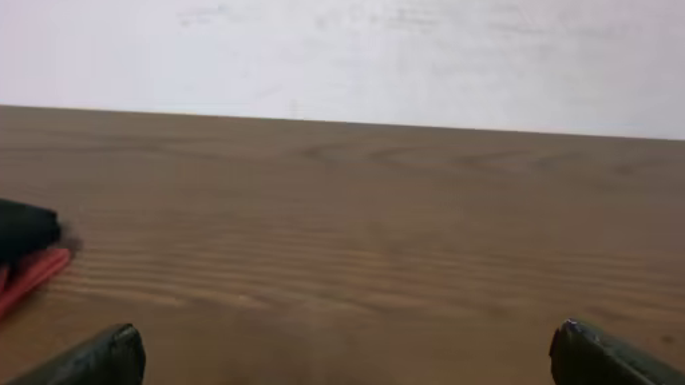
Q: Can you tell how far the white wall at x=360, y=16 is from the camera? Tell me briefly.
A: About 54.3cm from the camera.
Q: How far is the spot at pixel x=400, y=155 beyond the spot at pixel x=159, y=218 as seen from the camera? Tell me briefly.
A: Approximately 13.1cm.
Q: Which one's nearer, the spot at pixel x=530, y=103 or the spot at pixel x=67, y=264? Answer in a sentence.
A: The spot at pixel x=67, y=264 is nearer.
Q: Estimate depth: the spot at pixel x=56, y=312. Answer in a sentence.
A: The camera is 30.8cm from the spot at pixel x=56, y=312.
